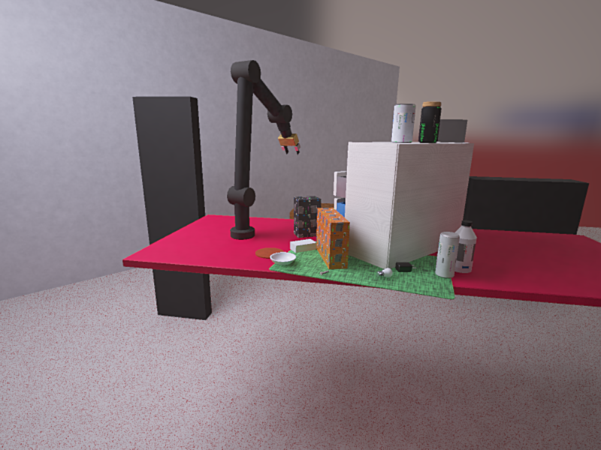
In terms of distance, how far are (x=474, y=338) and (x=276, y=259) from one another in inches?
72.48

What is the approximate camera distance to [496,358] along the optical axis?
2.046m

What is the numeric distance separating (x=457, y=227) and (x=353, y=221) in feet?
1.501

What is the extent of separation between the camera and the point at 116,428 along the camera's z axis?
1.530m

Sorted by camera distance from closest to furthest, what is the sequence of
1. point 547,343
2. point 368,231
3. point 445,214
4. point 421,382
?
point 368,231
point 445,214
point 421,382
point 547,343

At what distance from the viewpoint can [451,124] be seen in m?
2.512

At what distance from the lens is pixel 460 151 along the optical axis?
1.160 m

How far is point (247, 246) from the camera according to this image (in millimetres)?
1254

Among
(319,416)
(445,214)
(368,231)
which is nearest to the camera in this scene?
(368,231)

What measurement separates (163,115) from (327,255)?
1.606 m

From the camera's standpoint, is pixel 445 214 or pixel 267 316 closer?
pixel 445 214

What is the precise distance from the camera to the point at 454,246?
0.955 meters

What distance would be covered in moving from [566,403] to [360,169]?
5.768 ft

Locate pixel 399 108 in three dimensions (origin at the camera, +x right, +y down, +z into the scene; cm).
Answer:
(31.4, -37.2, 104.2)

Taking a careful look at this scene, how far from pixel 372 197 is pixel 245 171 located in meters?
0.523

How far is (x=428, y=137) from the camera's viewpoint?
1.096 meters

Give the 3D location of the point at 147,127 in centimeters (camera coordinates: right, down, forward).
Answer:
(-98.4, -63.1, 210.6)

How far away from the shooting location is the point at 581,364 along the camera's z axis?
200.8 cm

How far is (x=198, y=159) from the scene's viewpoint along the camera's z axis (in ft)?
7.109

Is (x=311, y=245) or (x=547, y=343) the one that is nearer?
(x=311, y=245)

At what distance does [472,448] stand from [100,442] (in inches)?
65.11

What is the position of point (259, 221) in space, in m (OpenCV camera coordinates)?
(-0.202, -0.017, 1.612)

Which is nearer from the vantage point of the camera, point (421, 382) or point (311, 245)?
point (311, 245)
